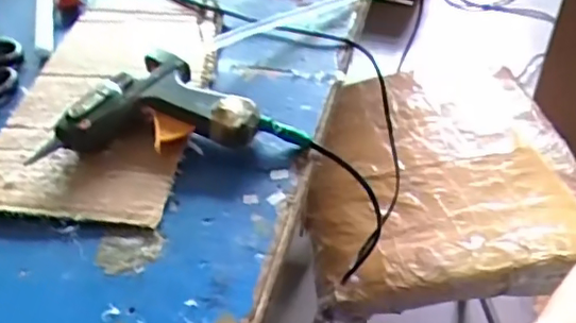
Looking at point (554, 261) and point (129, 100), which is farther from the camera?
point (554, 261)

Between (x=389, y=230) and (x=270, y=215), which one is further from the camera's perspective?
(x=389, y=230)

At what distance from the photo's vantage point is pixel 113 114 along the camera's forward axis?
434 mm

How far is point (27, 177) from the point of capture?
42.3 centimetres

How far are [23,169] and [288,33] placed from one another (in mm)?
251

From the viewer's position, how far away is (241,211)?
1.309ft

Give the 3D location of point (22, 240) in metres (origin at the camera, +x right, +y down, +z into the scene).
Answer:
(-0.170, 0.051, 0.390)

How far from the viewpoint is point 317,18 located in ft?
1.815

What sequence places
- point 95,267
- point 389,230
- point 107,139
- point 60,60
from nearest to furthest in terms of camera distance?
point 95,267
point 107,139
point 60,60
point 389,230

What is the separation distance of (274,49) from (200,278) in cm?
24.0

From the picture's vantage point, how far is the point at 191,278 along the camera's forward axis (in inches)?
14.27

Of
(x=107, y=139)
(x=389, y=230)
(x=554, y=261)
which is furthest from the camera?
(x=389, y=230)

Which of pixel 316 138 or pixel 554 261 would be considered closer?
pixel 316 138

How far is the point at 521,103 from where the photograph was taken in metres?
0.775

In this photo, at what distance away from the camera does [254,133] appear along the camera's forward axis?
435mm

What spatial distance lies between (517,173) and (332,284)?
0.794 feet

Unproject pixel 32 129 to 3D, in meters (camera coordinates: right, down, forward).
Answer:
(-0.193, -0.024, 0.461)

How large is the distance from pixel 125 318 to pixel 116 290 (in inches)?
0.83

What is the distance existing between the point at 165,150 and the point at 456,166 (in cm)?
38.8

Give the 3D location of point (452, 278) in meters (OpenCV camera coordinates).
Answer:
(0.162, 0.116, 0.603)

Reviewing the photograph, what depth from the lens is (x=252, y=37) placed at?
0.538m

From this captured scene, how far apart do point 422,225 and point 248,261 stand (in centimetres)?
33.2

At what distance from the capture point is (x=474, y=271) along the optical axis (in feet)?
1.980
